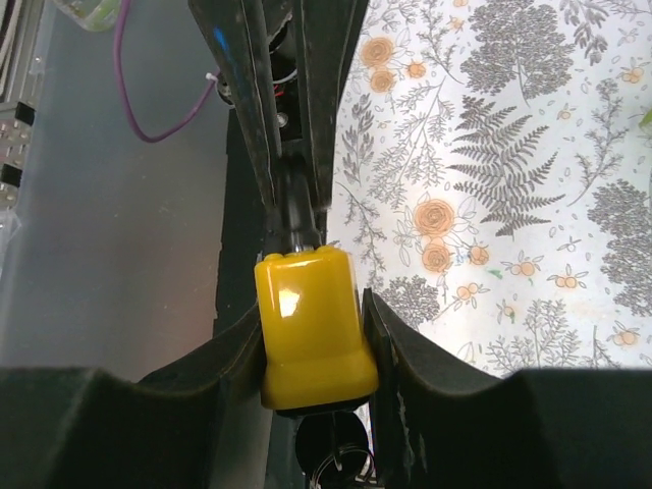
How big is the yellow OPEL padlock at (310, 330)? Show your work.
Physical size ≈ 3.4 cm
Opposite edges: (299, 253), (322, 404)
Size in the image = sqrt((322 - 299)^2 + (404 - 253)^2) = 153 px
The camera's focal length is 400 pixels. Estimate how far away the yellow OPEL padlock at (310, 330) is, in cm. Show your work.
Distance from the camera = focal length * physical size / size in the image = 400 * 3.4 / 153 = 8.9 cm
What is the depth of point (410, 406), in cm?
6.8
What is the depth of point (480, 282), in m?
0.38
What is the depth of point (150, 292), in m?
0.50
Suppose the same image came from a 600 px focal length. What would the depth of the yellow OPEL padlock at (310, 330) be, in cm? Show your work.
Distance from the camera = focal length * physical size / size in the image = 600 * 3.4 / 153 = 13.3 cm
